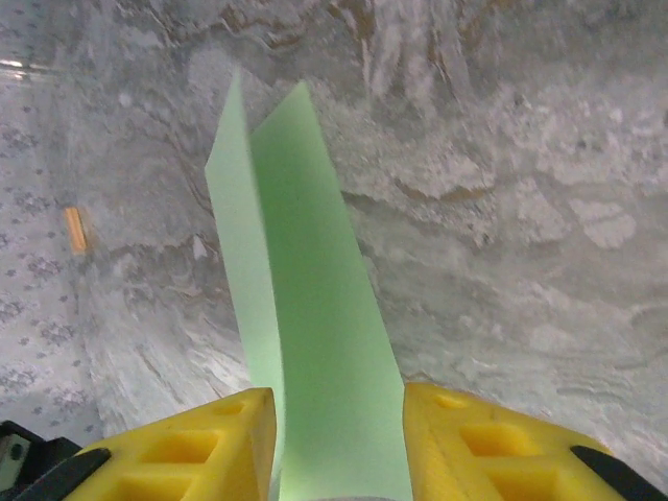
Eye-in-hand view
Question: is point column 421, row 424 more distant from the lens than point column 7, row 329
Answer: nope

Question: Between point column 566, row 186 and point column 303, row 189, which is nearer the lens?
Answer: point column 566, row 186

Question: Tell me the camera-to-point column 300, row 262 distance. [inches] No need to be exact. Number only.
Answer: 8

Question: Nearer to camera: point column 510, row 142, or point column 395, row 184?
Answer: point column 510, row 142

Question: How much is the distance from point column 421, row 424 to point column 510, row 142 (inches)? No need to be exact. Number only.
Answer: 4

